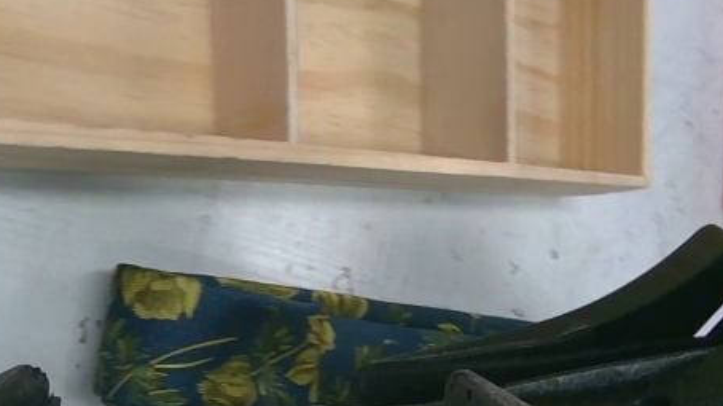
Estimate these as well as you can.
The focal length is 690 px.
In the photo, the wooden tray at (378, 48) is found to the right of the gripper.
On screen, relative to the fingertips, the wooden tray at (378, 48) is higher.
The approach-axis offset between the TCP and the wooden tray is 19.1 cm.
